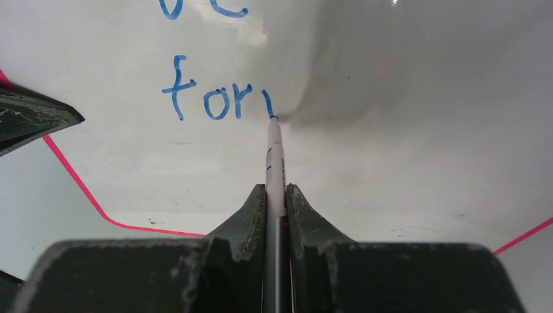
**Report the depth value at the point at (458, 87). Give it in cm. Just the number.**
15.6

**Quick one: depth of the marker near (275, 150), in cm? Just the number.**
15.4

**How far away from the viewer does the point at (534, 95) sit, in cm? Just the number.**
15.6

